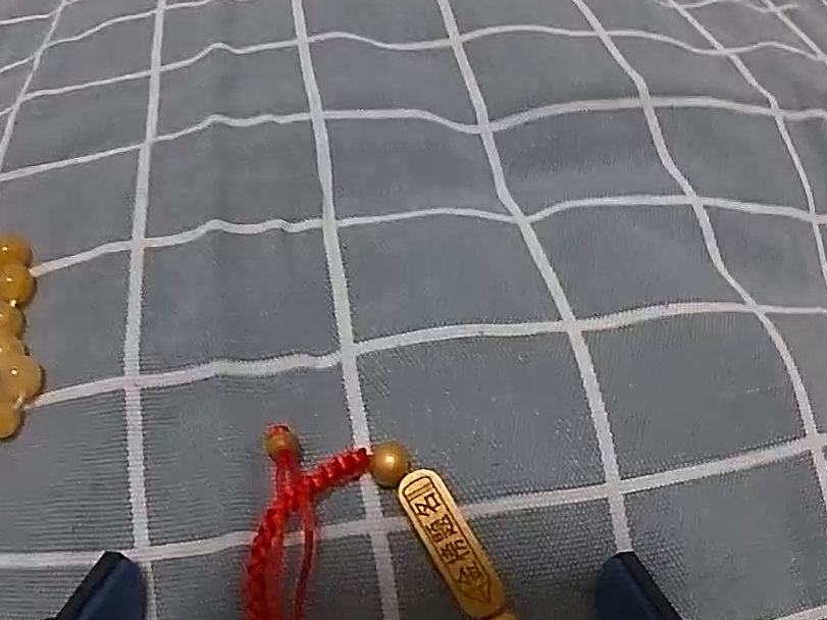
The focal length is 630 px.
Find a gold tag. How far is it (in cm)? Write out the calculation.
Position in the image: (435, 516)
Edge pixels: (409, 473), (493, 615)
Span in pixels = sqrt((493 - 409)**2 + (615 - 473)**2) = 165 px
True span ~ 3.0 cm
Distance from the camera = focal length * true span / span in pixels = 630 * 3.0 / 165 = 11.5 cm
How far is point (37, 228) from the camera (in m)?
0.146
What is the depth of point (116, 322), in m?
0.134
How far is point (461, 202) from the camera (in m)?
0.150
